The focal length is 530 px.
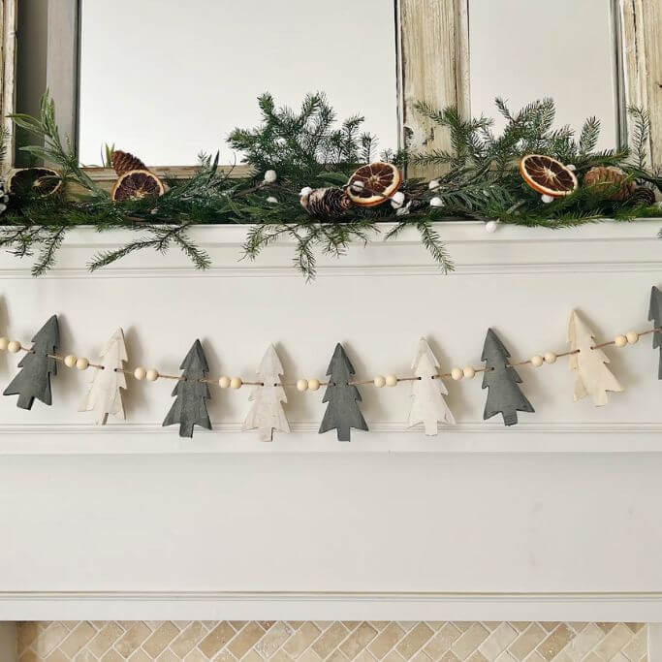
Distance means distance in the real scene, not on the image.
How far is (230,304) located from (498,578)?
2.05ft

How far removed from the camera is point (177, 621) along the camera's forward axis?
1.01 metres

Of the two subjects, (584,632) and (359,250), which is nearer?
(359,250)

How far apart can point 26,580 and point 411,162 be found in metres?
0.94

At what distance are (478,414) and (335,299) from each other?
27 centimetres

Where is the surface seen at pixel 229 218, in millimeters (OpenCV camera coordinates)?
(-154, -170, 805)

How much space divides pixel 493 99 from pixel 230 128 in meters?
0.46

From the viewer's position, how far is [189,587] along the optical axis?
895 mm

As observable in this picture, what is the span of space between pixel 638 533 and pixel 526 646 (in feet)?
1.03

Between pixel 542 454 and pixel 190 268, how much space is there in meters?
0.63

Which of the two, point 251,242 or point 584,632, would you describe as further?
point 584,632

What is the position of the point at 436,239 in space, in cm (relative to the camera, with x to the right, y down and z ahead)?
(15, -13, 74)

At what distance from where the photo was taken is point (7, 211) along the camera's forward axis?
805mm

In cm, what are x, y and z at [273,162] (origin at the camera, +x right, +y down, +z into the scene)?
(-9, -27, 84)

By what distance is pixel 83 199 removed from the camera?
0.82m

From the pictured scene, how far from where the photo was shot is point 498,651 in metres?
0.99

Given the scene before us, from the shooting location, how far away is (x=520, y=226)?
759 mm

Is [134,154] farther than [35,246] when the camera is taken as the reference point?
Yes

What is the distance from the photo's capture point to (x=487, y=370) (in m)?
0.78

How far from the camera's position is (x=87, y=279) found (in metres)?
0.81

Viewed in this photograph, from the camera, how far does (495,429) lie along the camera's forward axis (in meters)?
0.80
